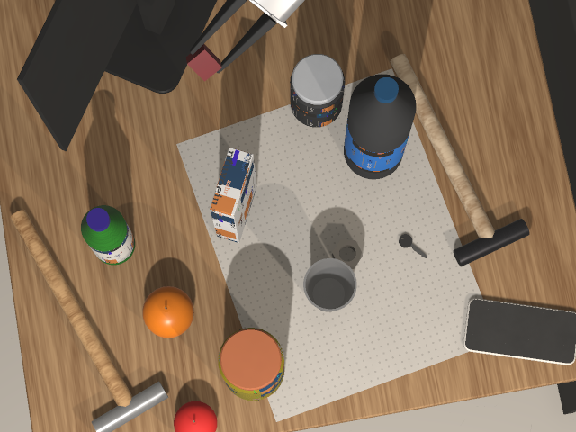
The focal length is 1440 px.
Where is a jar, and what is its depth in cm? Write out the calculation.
Position in the image: (252, 364)
Edges: (219, 364), (283, 364)
Size in the image = 283 - 219 = 64 px
Real size ≈ 8.6 cm
Depth = focal length * real size / size in the image = 1440 * 8.6 / 64 = 193.5 cm
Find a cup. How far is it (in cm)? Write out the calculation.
Position in the image: (329, 284)
Edges: (311, 266), (349, 303)
Size in the image = sqrt((349 - 311)^2 + (303 - 266)^2) = 53 px
Real size ≈ 7.4 cm
Depth = focal length * real size / size in the image = 1440 * 7.4 / 53 = 201.1 cm
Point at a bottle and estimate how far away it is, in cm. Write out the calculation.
Position in the image: (108, 235)
Edges: (90, 247), (126, 223)
Size in the image = sqrt((126 - 90)^2 + (247 - 223)^2) = 43 px
Real size ≈ 5.9 cm
Depth = focal length * real size / size in the image = 1440 * 5.9 / 43 = 197.6 cm
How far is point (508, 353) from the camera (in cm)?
205.4
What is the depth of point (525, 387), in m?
2.053
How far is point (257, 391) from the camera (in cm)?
193.0
